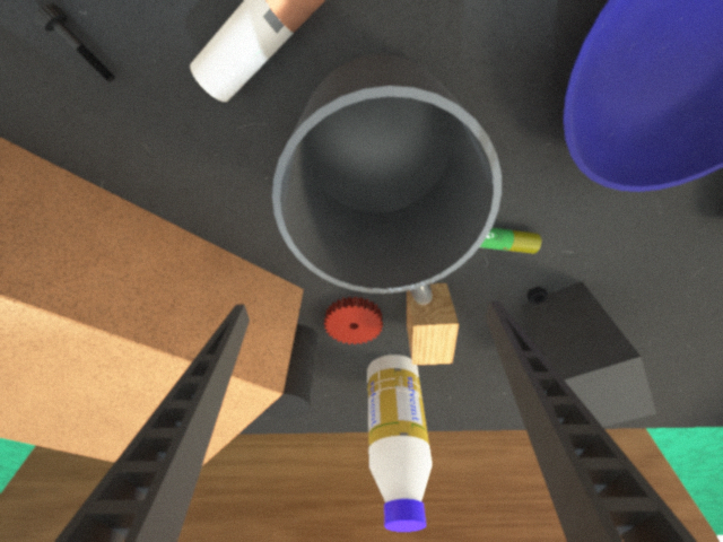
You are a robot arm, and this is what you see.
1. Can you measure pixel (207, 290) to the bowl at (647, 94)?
around 27.4 centimetres
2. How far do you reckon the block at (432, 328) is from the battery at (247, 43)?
around 19.5 centimetres
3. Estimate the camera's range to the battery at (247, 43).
around 14.4 centimetres
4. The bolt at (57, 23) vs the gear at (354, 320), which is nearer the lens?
the bolt
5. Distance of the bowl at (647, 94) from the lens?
around 17.2 centimetres
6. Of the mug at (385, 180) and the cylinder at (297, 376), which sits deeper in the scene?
the cylinder
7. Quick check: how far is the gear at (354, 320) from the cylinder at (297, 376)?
around 6.3 centimetres
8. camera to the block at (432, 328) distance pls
around 23.3 centimetres
